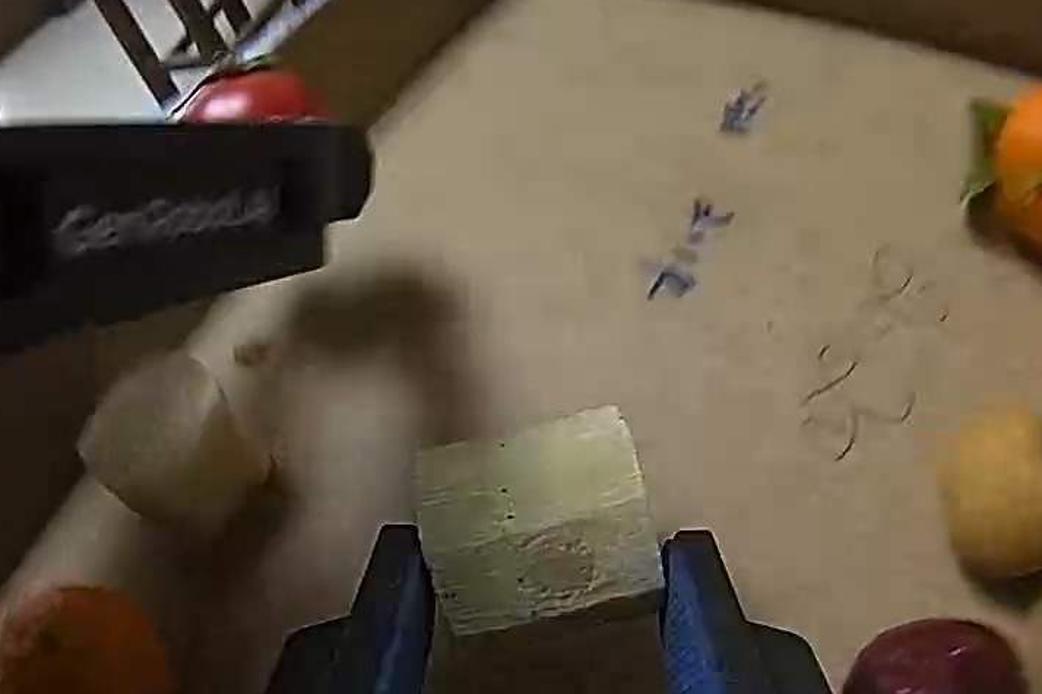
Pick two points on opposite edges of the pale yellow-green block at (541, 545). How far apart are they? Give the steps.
Physical span ~ 2.5 cm
Endpoints: (514, 436), (559, 617)
Span in the image = sqrt((559 - 514)**2 + (617 - 436)**2) = 187 px
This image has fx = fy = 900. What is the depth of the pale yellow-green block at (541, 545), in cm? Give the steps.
Depth = focal length * physical span / span in the image = 900 * 2.5 / 187 = 12.0 cm
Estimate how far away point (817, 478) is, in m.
0.150
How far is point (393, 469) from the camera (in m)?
0.172
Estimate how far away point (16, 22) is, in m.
2.536
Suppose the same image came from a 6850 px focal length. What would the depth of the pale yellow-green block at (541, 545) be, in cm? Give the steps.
Depth = focal length * physical span / span in the image = 6850 * 2.5 / 187 = 91.6 cm
